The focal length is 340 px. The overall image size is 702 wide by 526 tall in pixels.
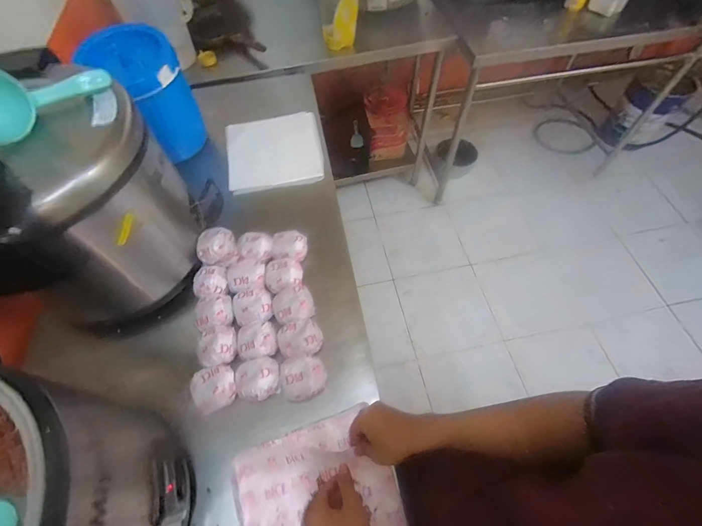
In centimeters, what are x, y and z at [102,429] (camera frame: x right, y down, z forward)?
(-34.0, 22.8, 46.8)

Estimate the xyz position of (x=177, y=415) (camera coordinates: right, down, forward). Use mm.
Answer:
(-304, 268, 600)

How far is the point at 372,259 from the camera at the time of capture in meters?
1.790

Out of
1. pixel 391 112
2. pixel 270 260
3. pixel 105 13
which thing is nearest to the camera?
pixel 270 260

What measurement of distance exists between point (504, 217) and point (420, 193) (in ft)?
1.591

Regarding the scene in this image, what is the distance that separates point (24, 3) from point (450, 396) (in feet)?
6.681

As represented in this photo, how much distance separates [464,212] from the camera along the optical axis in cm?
181.8

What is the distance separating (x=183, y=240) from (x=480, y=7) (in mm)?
1584

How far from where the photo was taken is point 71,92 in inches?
21.33

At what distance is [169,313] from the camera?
0.762 m

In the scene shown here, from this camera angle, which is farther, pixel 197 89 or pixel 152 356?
pixel 197 89

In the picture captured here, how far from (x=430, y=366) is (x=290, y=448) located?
107.6 cm

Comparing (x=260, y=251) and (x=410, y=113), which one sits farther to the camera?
(x=410, y=113)

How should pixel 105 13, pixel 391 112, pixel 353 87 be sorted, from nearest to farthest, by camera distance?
pixel 105 13 → pixel 391 112 → pixel 353 87

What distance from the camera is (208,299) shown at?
70.7 cm

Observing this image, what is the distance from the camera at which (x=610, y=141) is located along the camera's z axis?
2.166 metres

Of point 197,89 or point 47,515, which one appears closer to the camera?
point 47,515

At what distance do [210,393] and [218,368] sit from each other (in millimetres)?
44

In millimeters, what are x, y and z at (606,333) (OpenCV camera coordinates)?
(1276, 350, 1712)

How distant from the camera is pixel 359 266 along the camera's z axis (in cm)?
177.9

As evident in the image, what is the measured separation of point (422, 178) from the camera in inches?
77.68

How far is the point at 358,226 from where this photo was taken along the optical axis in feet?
6.124

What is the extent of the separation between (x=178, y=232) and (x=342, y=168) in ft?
4.979
